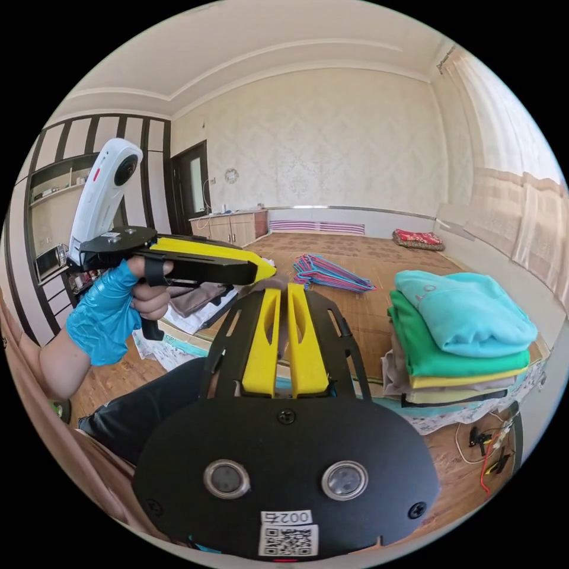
Can you tell how far the point at (x=395, y=205) is from the camera? Answer: 1.91m
Depth to the point at (x=263, y=165), please. Answer: 2.22m
distance from camera to the point at (x=402, y=255)? Answer: 1.40m
Is the point at (x=357, y=189) less than 0.9m from the camera? Reply YES or NO. Answer: NO
How far from the camera would you say the point at (x=266, y=363) is? Answer: 0.07m
In this picture, how far from the camera is the point at (x=320, y=227)? Answer: 2.37m
Along the viewing direction, how far away is the point at (x=310, y=334)? Answer: 0.08m
how far is it the point at (x=263, y=165) to the point at (x=266, y=363) Answer: 2.93m
